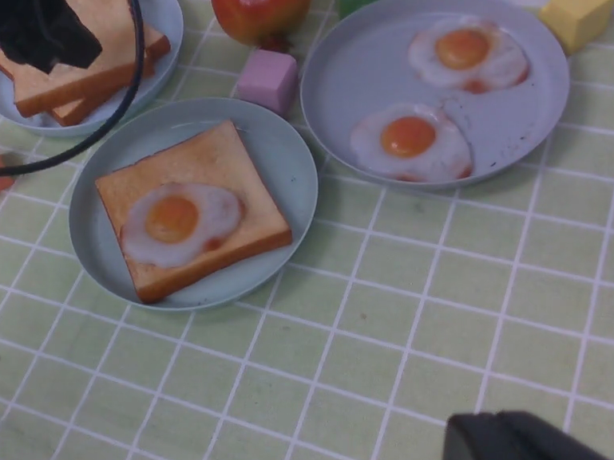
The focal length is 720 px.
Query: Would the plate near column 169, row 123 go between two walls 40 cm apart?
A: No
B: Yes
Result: B
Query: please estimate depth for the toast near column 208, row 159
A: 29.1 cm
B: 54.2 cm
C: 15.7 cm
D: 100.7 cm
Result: B
